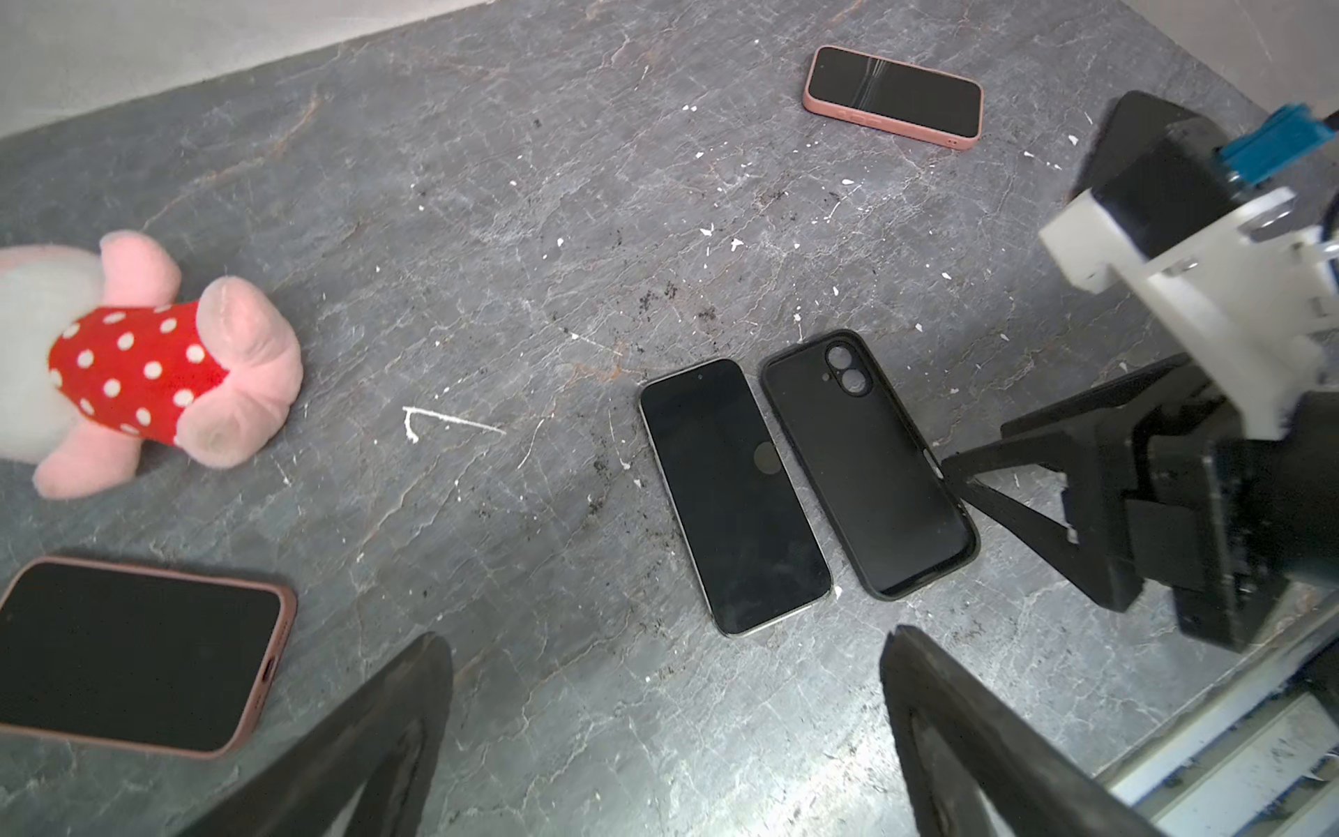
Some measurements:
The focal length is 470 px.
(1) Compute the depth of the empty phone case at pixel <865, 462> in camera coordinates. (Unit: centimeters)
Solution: 29.2 cm
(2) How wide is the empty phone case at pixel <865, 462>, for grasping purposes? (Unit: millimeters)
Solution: 80 mm
